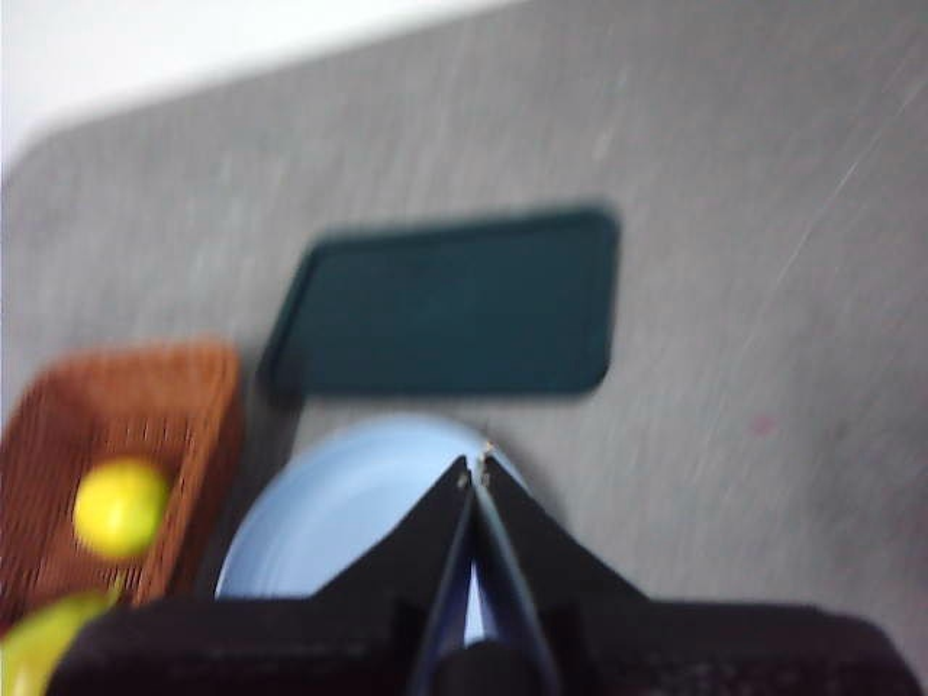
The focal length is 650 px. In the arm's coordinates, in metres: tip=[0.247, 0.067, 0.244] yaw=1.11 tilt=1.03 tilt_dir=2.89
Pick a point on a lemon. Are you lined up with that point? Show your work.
Lemon: pixel (121, 506)
Where the gripper would land, going straight down: (639, 693)
Gap right in the image ≈ -0.306 m
Gap up in the image ≈ 0.113 m
Image right, in the arm's axes = (cos(yaw), sin(yaw)) = (cos(1.11), sin(1.11)) = (0.445, 0.896)
Image up, in the arm's axes = (-sin(yaw), cos(yaw)) = (-0.896, 0.445)
Move = gap right × image right + gap up × image up = -0.306 × (0.445, 0.896) + 0.113 × (-0.896, 0.445) = (-0.237, -0.224) m
New position = tip + move = (0.247, 0.067) + (-0.237, -0.224) = (0.010, -0.157) m
Length of the move = √((-0.237)² + (-0.224)²) = 0.326 m
Lined up (within 0.02 m)? 0.326 ≥ 0.02, so no
